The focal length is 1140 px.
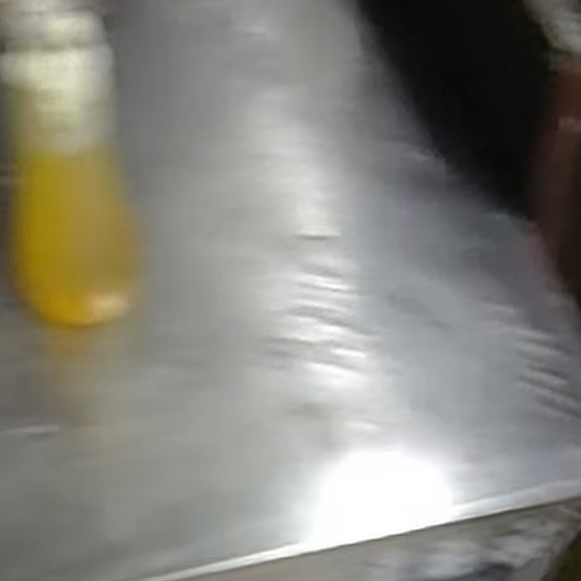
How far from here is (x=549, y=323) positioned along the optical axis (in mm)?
803

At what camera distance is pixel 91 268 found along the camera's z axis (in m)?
0.747

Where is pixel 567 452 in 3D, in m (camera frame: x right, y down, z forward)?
(0.170, 0.102, 0.731)

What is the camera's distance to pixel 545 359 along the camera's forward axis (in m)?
0.788

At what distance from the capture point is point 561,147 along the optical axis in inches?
31.60

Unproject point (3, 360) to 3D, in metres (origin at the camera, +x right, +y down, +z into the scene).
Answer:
(-0.189, 0.045, 0.738)

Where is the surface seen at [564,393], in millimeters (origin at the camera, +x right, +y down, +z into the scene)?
(174, 68, 762)

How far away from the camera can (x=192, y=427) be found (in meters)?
0.775

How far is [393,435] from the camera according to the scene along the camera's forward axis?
2.531ft

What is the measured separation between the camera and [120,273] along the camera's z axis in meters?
0.763

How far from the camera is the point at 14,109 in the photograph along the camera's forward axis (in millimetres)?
633

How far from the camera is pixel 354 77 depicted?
3.516ft
